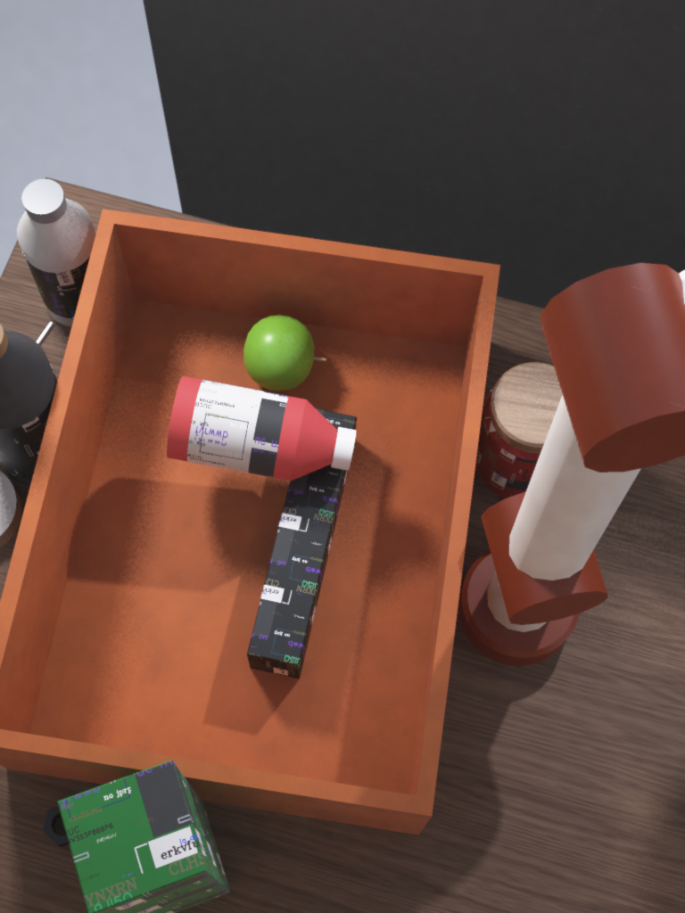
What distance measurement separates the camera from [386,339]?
1061 mm

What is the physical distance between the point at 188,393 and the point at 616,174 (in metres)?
0.60

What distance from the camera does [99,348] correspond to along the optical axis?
974mm

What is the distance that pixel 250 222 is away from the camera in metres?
1.60

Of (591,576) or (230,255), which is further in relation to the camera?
(230,255)

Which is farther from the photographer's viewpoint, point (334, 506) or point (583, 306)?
point (334, 506)

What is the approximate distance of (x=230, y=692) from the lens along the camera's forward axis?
0.95 m

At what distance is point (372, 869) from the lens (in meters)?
0.91

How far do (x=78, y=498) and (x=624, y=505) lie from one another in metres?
0.42

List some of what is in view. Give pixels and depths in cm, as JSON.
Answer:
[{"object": "box", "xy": [143, 844], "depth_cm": 71.8}]

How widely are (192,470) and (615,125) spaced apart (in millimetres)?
549

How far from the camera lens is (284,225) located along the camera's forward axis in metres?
1.58

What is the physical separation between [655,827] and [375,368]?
0.41 meters

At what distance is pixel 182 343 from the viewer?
3.466ft

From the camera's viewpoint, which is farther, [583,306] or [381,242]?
[381,242]

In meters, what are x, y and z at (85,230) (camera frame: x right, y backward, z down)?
(-0.194, -0.970, -0.170)

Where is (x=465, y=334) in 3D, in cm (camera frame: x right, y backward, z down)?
(9.9, -104.0, -9.8)

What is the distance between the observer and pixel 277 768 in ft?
3.06
